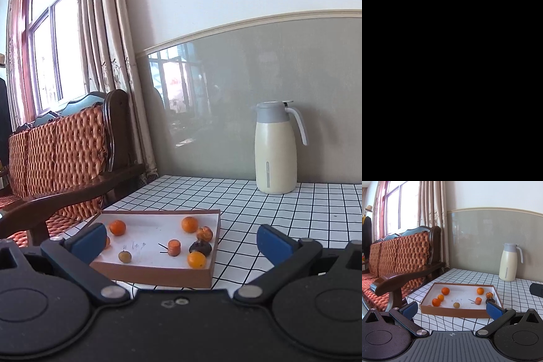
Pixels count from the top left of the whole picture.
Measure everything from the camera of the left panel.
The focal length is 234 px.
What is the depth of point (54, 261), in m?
0.07
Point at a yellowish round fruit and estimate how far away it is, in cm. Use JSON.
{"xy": [124, 257], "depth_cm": 45.7}
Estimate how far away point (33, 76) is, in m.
1.75
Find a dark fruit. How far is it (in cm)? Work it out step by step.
Pixel: (200, 247)
Opposite edges: (191, 244), (211, 250)
Span in the image = √((211 - 191)² + (250 - 244)²) = 21 px
Actual span ≈ 4.2 cm
Depth = focal length × actual span / span in the image = 234 × 4.2 / 21 = 46.8 cm
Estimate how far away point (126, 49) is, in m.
0.90
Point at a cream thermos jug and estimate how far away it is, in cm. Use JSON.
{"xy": [276, 149], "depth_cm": 63.2}
